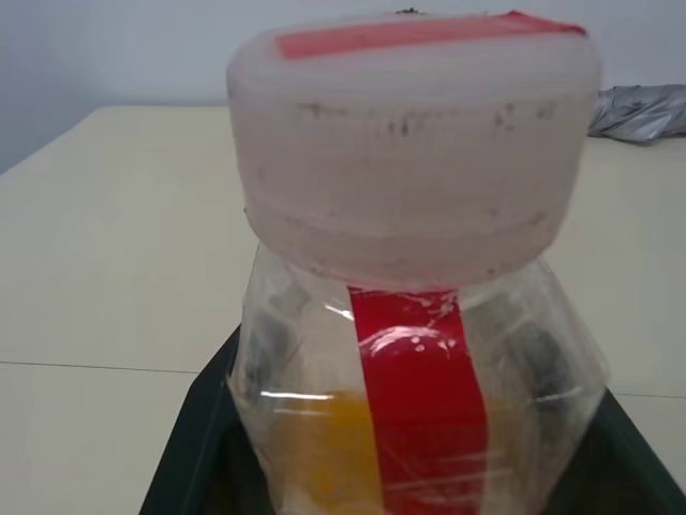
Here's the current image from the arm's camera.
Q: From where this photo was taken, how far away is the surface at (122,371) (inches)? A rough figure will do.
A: 8 inches
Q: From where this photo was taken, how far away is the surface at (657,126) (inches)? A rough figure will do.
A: 15 inches
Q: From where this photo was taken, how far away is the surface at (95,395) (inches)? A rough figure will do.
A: 8 inches
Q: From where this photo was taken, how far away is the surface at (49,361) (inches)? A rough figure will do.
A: 8 inches
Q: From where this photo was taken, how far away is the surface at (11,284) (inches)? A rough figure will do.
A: 10 inches
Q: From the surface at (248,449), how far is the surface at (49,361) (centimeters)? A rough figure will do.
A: 21 centimeters
